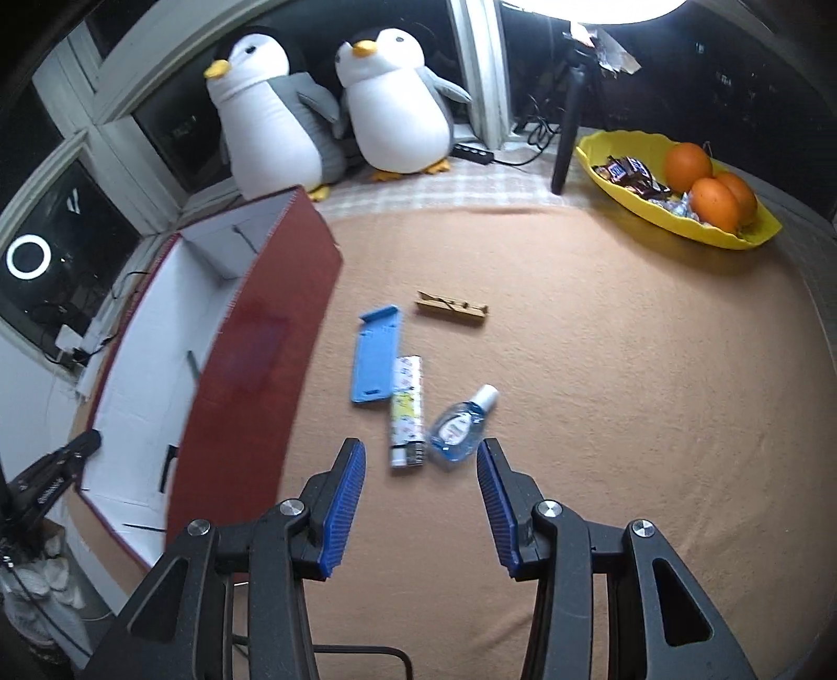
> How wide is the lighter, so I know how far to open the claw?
2.3 centimetres
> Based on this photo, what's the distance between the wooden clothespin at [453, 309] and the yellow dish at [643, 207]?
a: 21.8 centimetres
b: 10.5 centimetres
a
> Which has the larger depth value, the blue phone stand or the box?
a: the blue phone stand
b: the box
a
